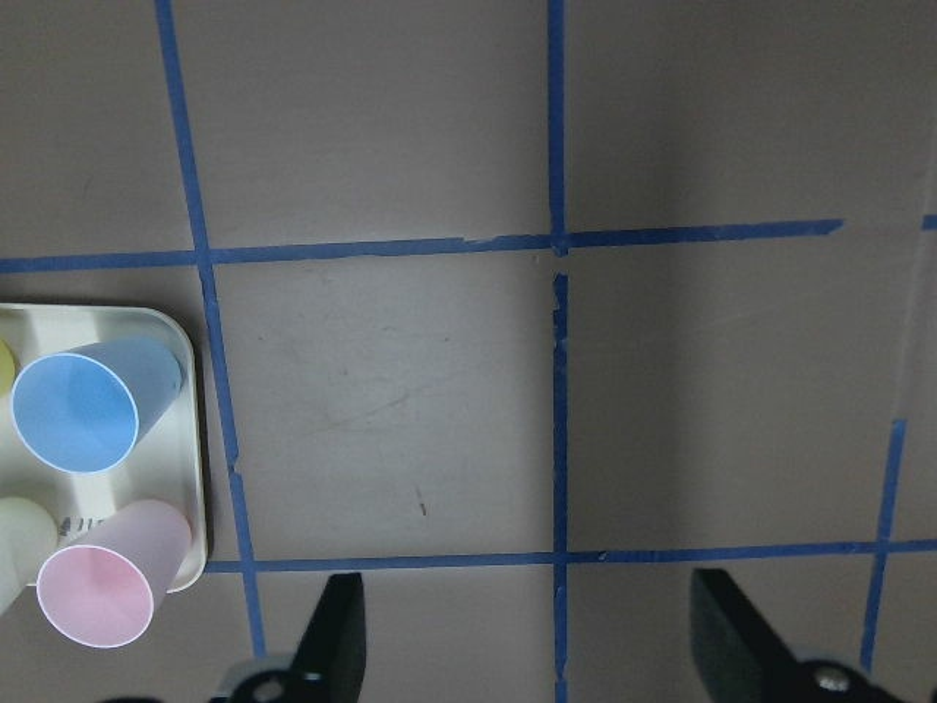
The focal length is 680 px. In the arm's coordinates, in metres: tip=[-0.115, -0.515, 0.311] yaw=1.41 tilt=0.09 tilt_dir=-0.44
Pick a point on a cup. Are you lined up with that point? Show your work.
Cup: at (103, 586)
Where the gripper would land: (504, 345)
Offset right in the image ≈ -0.286 m
Offset up in the image ≈ -0.163 m
Image right, in the arm's axes = (cos(yaw), sin(yaw)) = (cos(1.41), sin(1.41)) = (0.160, 0.987)
Image up, in the arm's axes = (-sin(yaw), cos(yaw)) = (-0.987, 0.160)
Move = offset right · image right + offset up · image up = -0.286 · (0.160, 0.987) + (-0.163) · (-0.987, 0.160) = (0.115, -0.308) m
New position = tip + move = (-0.115, -0.515) + (0.115, -0.308) = (0.000, -0.823) m
Length of the move = √(0.115² + (-0.308)²) = 0.329 m
Lined up (within 0.02 m)? 0.329 ≥ 0.02, so no
